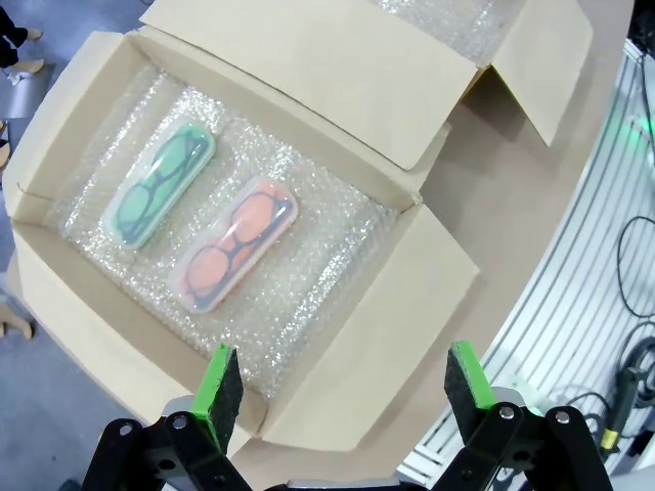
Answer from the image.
The estimated length of the pink case at (236, 244) is 6.9 inches.
In this image, the depth of the mint green case at (160, 183) is roughly 15.0 inches.
From where the picture was taken, the pink case at (236, 244) is about 15.8 inches away.
Edge to edge, the pink case at (236, 244) spans 2.2 inches.
